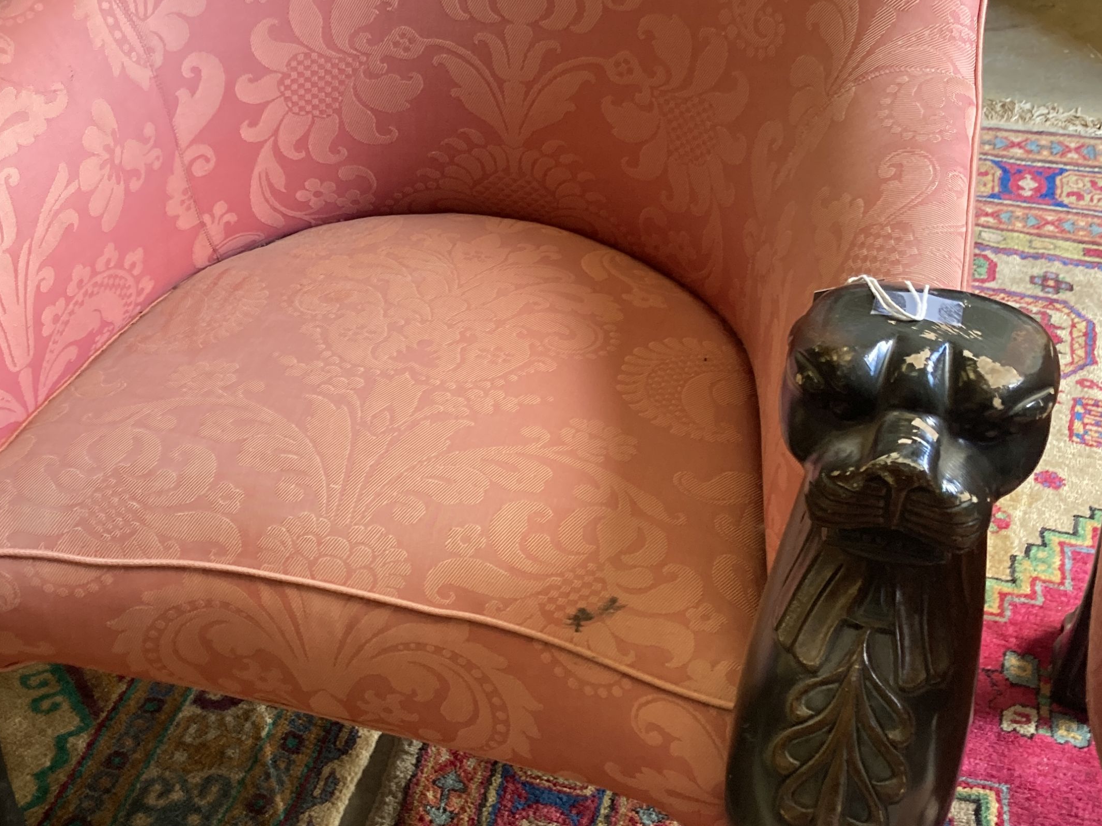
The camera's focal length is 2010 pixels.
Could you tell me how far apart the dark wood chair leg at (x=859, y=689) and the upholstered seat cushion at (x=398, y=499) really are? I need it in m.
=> 0.352 m
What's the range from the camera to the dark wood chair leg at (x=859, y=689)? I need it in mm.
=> 1115 mm
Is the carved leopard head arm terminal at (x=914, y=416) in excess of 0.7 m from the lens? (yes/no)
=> Yes
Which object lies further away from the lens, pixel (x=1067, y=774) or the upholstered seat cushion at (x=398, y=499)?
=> Pixel (x=1067, y=774)
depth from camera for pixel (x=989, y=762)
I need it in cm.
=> 176.3 cm
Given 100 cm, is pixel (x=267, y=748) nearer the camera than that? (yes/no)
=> No
